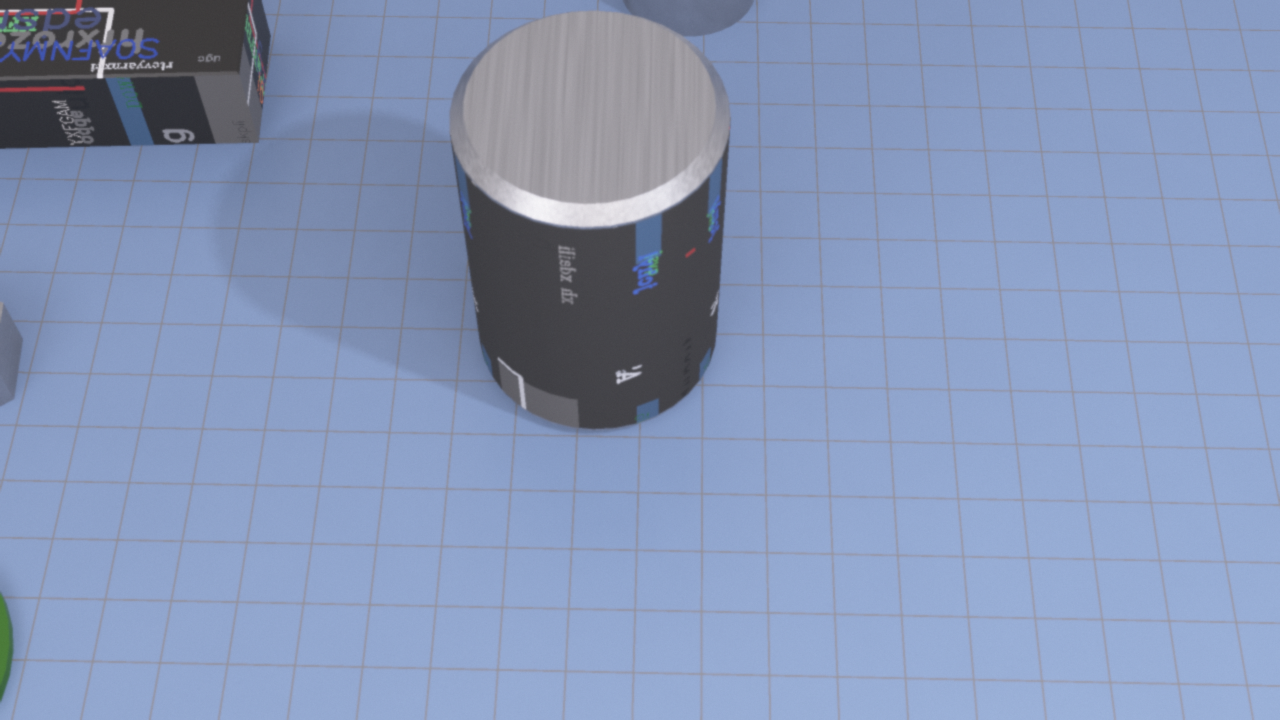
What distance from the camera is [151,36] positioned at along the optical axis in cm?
56.9

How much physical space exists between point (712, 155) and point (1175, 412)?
0.181 meters

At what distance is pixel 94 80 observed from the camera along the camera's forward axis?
0.561 meters

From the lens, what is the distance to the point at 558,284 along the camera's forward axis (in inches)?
18.20

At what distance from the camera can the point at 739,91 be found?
603 mm

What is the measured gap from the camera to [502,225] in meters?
0.451

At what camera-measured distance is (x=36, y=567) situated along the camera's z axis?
506 mm

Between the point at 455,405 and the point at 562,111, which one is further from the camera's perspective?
the point at 455,405

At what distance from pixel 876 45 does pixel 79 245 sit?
0.916 feet

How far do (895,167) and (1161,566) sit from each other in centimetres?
16.1

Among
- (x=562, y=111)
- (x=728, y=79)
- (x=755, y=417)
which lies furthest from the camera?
(x=728, y=79)

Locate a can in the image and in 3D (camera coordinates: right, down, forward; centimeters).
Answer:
[593, 214], at (-1.2, -3.7, 43.9)

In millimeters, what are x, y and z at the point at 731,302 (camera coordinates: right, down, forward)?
(29, -18, 555)

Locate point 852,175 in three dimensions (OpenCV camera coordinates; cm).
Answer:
(7.1, -6.2, 58.3)

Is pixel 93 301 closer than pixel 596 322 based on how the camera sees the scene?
No

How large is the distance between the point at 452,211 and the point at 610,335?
11.5cm

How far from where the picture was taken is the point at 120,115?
1.889ft

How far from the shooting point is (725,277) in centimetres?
56.1
